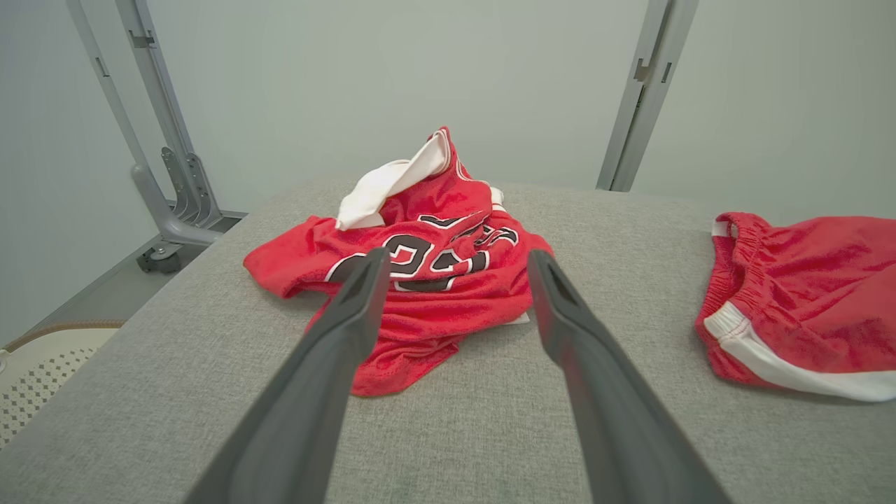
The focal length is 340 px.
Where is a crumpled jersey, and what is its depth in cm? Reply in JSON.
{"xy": [420, 279], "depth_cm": 22.1}
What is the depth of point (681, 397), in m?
0.203
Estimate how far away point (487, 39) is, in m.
0.630
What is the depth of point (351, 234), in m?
0.254
